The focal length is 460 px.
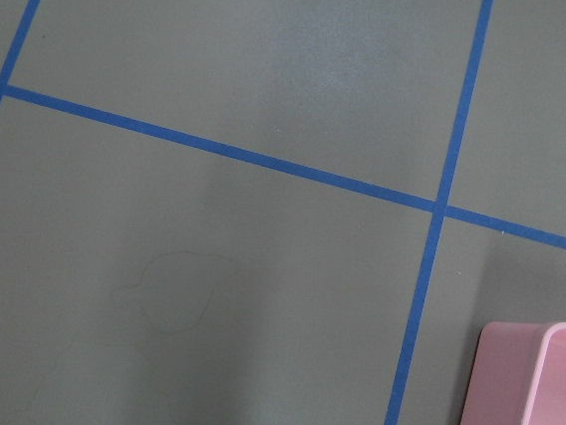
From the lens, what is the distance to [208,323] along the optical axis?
1.253 ft

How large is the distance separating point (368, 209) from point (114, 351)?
24.3 centimetres

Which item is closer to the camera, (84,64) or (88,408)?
(88,408)

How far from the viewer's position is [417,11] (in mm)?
420

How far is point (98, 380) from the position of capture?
374 mm

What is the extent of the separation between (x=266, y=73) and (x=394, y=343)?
10.09 inches

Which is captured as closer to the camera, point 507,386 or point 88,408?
point 507,386

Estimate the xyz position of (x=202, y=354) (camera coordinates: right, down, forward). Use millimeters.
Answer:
(-66, 117, 379)

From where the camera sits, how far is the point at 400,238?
395 mm

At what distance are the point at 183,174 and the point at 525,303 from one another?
0.31 meters

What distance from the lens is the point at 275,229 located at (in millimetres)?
393

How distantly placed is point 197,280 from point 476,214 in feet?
0.80

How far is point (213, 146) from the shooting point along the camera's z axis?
399 mm

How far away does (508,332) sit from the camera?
0.34 m

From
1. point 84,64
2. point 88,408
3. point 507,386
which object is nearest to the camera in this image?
point 507,386

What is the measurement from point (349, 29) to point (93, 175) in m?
0.26

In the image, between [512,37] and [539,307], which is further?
[512,37]

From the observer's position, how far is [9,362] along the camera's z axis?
37.3 cm

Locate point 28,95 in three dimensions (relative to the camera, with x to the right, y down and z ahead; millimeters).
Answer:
(-225, -103, 399)

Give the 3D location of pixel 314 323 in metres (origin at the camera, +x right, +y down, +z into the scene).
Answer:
(0.026, 0.092, 0.385)

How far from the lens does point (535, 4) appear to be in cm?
42.4

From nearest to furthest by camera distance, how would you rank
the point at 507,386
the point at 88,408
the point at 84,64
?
the point at 507,386
the point at 88,408
the point at 84,64

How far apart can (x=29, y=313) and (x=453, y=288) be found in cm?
35.4
